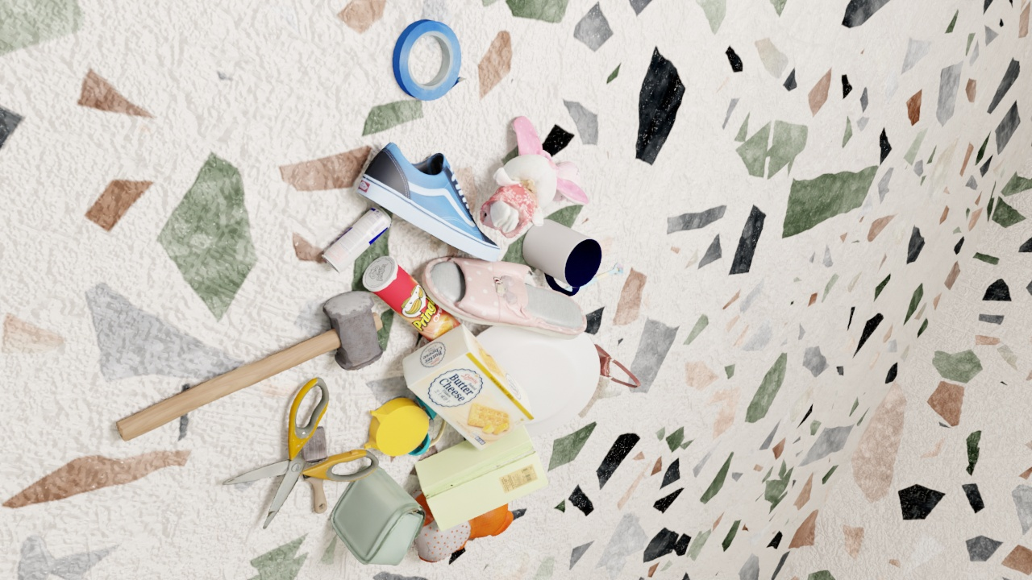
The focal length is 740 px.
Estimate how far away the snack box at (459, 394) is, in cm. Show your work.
Edge pixels: (427, 342), (506, 435)
True span across the view: about 17.8 cm
Apparent span = sqrt((506 - 427)^2 + (435 - 342)^2) = 122 px
Distance from the camera = focal length * true span / apparent span = 740 * 17.8 / 122 = 108.0 cm
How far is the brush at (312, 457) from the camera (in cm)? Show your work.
Edge pixels: (317, 428), (323, 512)
True span across the view: about 11.9 cm
Apparent span = sqrt((323 - 317)^2 + (512 - 428)^2) = 84 px
Distance from the camera = focal length * true span / apparent span = 740 * 11.9 / 84 = 104.8 cm
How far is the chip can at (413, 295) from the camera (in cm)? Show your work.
Edge pixels: (370, 263), (444, 334)
True span across the view: about 14.2 cm
Apparent span = sqrt((444 - 370)^2 + (334 - 263)^2) = 103 px
Distance from the camera = focal length * true span / apparent span = 740 * 14.2 / 103 = 102.0 cm
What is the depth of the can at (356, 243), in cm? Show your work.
Edge pixels: (329, 264), (386, 212)
True span across the view: about 9.6 cm
Apparent span = sqrt((386 - 329)^2 + (264 - 212)^2) = 77 px
Distance from the camera = focal length * true span / apparent span = 740 * 9.6 / 77 = 92.3 cm
